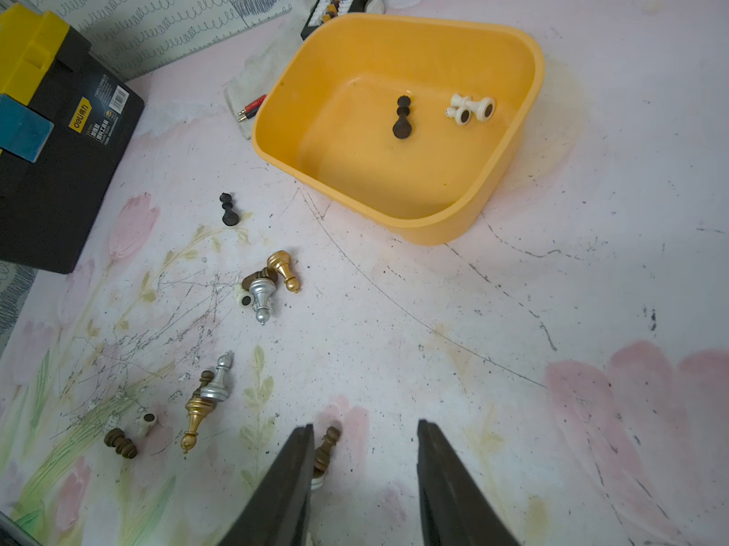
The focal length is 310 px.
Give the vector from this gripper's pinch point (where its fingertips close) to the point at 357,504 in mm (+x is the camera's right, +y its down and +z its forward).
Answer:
(-4, 111, 133)

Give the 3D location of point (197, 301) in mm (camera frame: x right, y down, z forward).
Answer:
(-198, 31, 360)

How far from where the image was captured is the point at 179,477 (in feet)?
0.975

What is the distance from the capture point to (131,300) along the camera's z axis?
411 millimetres

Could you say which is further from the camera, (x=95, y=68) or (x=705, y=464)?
(x=95, y=68)

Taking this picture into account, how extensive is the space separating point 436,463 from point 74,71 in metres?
0.695

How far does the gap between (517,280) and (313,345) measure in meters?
0.179

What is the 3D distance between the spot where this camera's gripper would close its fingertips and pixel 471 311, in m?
0.165

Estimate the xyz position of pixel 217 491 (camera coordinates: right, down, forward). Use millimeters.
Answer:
(-133, 183, 277)

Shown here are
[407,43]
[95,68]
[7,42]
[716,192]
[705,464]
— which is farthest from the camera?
[95,68]

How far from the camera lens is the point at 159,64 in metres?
0.637

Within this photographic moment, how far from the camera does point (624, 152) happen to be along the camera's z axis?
22.7 centimetres

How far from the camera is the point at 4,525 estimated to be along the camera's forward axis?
37.6 centimetres

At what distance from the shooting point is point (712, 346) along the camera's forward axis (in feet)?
0.589

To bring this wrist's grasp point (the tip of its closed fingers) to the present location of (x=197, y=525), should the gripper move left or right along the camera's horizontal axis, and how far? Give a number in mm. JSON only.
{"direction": "left", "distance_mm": 148}

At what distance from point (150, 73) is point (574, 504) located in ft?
2.859

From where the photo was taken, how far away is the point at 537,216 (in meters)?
0.238

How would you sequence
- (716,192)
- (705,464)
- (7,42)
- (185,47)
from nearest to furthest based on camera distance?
(705,464) < (716,192) < (7,42) < (185,47)

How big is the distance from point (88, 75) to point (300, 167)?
1.437ft

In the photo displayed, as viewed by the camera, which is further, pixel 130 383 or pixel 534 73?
pixel 130 383

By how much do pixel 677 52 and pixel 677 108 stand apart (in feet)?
0.161

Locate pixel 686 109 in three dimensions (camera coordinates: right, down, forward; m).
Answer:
(0.230, -0.109, 0.219)

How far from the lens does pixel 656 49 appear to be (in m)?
0.239

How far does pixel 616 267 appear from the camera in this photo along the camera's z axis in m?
0.209

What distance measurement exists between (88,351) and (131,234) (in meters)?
0.164

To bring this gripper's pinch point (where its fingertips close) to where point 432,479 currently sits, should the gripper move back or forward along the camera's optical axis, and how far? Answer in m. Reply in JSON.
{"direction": "back", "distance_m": 0.017}

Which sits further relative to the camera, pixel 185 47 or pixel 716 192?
pixel 185 47
